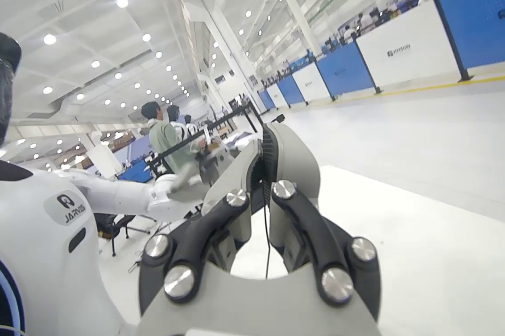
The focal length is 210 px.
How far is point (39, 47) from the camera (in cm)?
332.9
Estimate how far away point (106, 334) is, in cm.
39.3
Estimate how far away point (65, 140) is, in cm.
561.9
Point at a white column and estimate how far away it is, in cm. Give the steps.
Position in the image: (103, 158)
Edges: (90, 160), (109, 148)
Apparent size = sqrt((109 - 90)^2 + (160 - 148)^2) = 22 px
Actual size: about 59.5 cm
Distance = focal length * actual size / apparent size = 210 * 59.5 / 22 = 568.0 cm
